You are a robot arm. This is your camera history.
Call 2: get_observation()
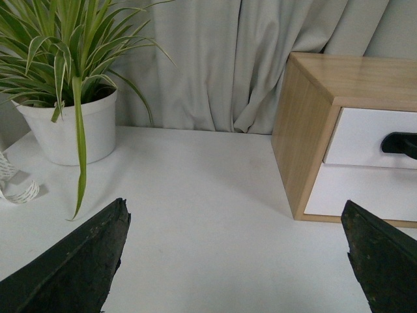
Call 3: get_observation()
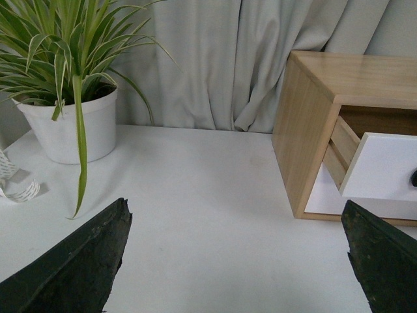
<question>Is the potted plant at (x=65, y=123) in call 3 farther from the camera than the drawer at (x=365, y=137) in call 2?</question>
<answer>yes</answer>
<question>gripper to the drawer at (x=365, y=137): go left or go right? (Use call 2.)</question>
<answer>right</answer>
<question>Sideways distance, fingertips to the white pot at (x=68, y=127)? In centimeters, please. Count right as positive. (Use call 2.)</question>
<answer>-24.8</answer>
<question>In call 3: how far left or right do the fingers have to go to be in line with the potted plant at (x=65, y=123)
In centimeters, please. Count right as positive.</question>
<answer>-25.1</answer>
